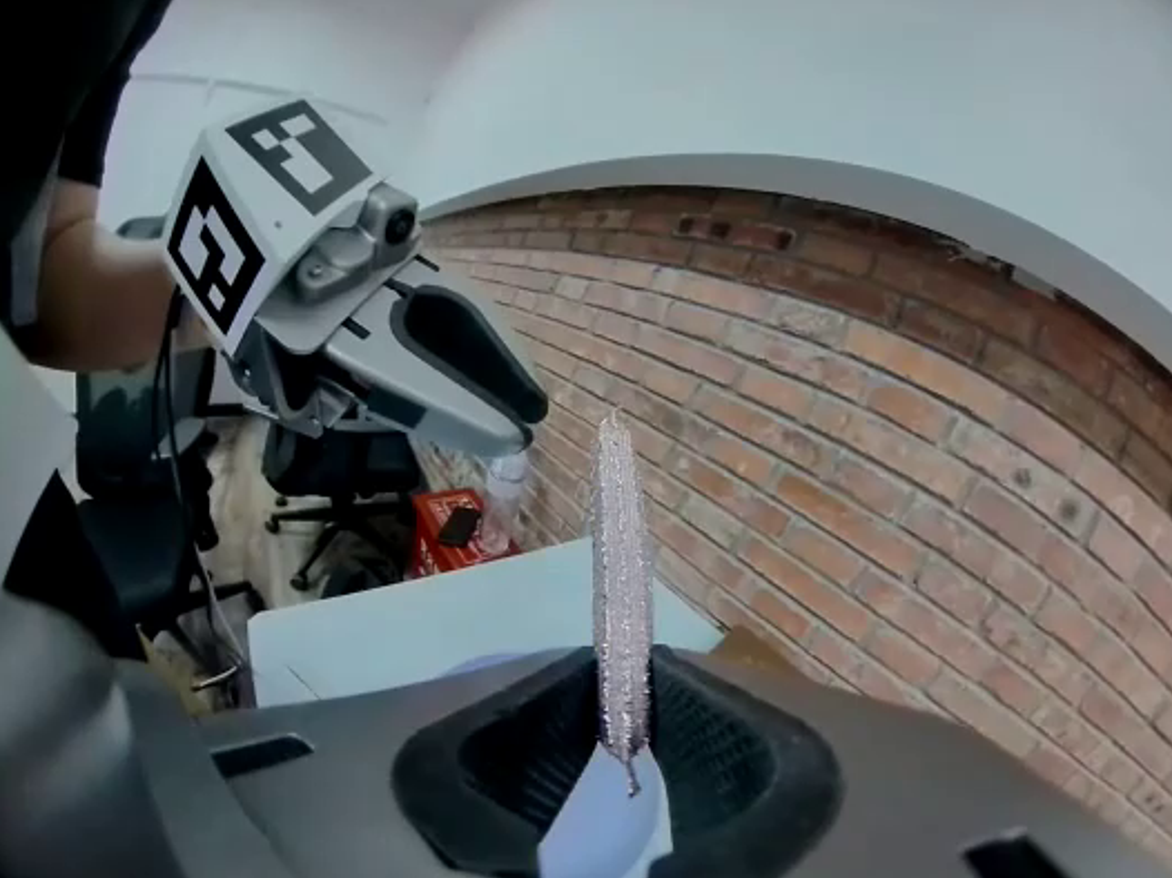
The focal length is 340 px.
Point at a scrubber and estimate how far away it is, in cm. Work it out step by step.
Pixel: (618, 564)
Endpoints: (593, 590), (651, 590)
Apparent size = 651 - 593 = 58 px
Physical size ≈ 1.9 cm
Depth = focal length * physical size / apparent size = 340 * 1.9 / 58 = 11.1 cm
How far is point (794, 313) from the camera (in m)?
0.442
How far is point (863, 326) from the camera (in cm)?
38.3
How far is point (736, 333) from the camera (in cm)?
50.0
